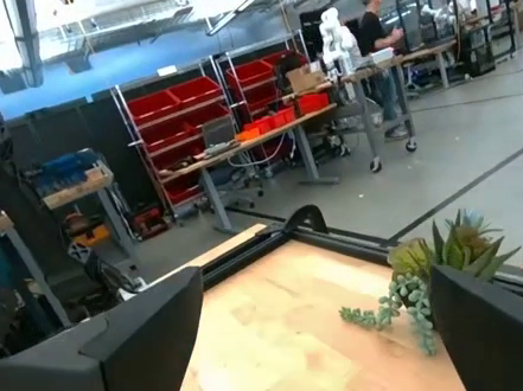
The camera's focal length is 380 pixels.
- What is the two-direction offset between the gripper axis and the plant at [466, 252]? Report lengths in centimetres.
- right 15.7 cm and down 9.4 cm
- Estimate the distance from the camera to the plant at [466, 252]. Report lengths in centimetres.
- 33.7 cm
